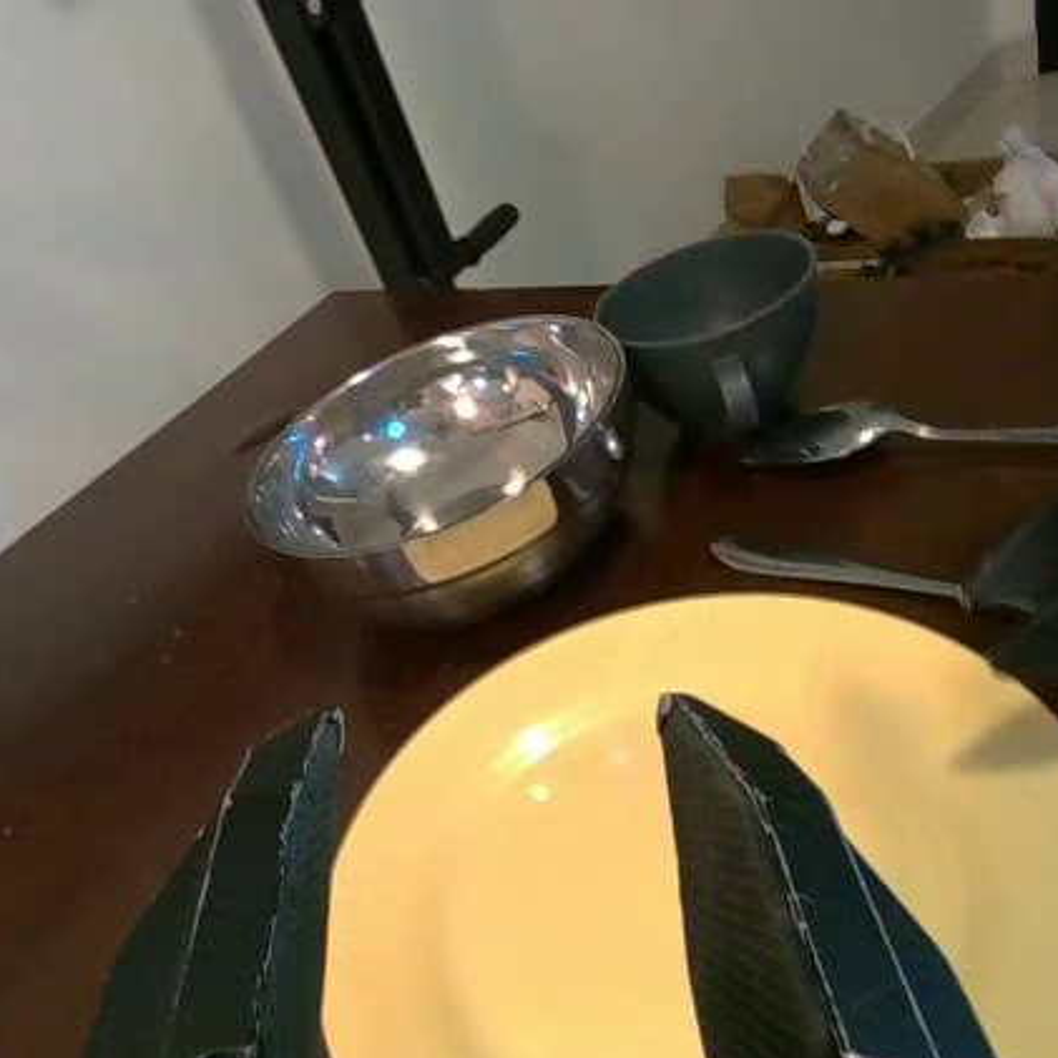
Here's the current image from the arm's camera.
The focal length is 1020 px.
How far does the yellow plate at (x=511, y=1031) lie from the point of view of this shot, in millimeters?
265
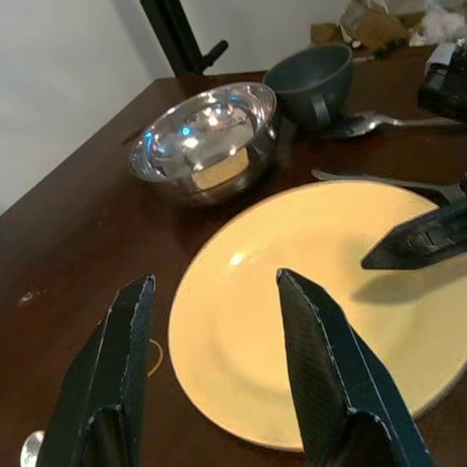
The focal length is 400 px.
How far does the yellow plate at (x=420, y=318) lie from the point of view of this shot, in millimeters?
229
